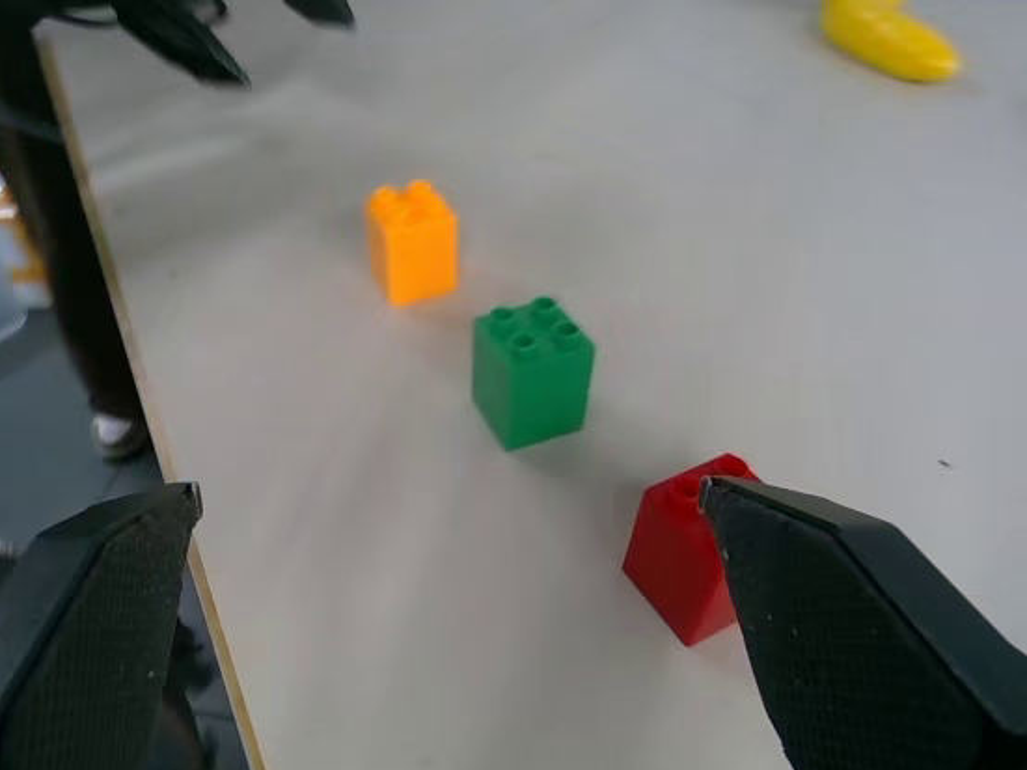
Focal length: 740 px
**Treated as a south-up map, would the green cube at (532, 355) lie to the south of the orange cube at (412, 222)?**
no

**If a gradient fades the image to black at its top edge, which of the orange cube at (412, 222) or the green cube at (532, 355) would be dimmed more?**
the orange cube

**If the red cube at (673, 560) tows the orange cube at (412, 222) behind it, which way is the pair heading in the image, left or right?**
right

**For someone standing across from the camera and looking straight back at it, is the red cube at (673, 560) to the left or right of the orange cube at (412, 222)?**
left

